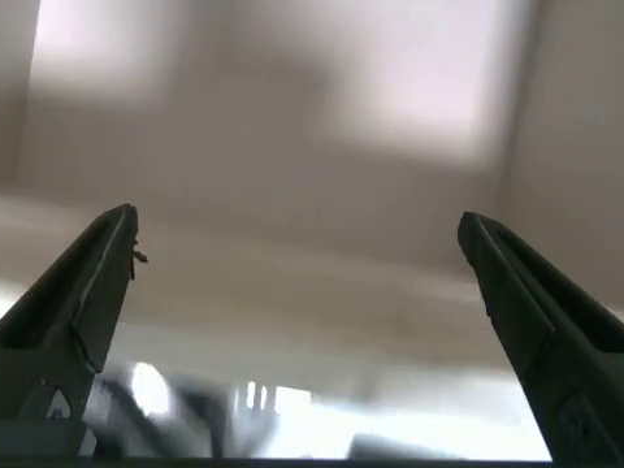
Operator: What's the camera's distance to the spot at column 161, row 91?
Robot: 10 inches.
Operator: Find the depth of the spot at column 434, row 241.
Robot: 12 inches.
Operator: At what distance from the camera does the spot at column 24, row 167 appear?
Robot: 10 inches.
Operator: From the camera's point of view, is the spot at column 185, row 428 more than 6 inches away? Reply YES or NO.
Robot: YES.
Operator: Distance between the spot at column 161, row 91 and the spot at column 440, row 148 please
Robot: 7 inches.
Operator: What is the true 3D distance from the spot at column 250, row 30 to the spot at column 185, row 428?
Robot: 10 inches.
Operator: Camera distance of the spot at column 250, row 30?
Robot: 11 inches.
